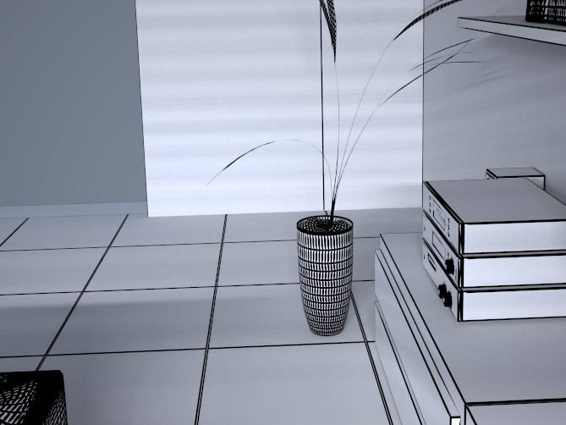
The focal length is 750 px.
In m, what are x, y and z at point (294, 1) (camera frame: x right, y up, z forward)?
(0.07, 1.22, 4.20)

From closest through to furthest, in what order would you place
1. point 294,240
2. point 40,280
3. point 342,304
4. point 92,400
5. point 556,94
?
1. point 556,94
2. point 92,400
3. point 342,304
4. point 40,280
5. point 294,240

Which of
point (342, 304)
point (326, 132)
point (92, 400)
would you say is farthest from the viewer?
point (326, 132)

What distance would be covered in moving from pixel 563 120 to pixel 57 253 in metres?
2.67

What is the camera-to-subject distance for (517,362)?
1799 mm

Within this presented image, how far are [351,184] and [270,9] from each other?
1.16 metres

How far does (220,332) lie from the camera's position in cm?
303

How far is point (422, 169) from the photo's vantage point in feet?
14.8

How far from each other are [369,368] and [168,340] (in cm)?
79

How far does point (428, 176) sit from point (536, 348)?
102 inches

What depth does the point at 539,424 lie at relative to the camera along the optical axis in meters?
1.56

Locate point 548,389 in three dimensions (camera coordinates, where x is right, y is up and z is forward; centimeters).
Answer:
(58, -38, 168)

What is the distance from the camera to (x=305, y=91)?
4.35m

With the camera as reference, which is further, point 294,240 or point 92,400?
point 294,240

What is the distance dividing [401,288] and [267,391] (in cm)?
61

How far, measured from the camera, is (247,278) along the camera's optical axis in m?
3.57

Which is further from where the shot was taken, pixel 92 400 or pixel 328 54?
pixel 328 54

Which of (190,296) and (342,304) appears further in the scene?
(190,296)

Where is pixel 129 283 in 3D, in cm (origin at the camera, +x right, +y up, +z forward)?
(-71, -32, 355)

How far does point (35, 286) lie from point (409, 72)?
237 centimetres

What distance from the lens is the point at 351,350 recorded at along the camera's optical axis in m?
2.86

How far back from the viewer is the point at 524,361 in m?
1.81

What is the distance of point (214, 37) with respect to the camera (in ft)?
13.9
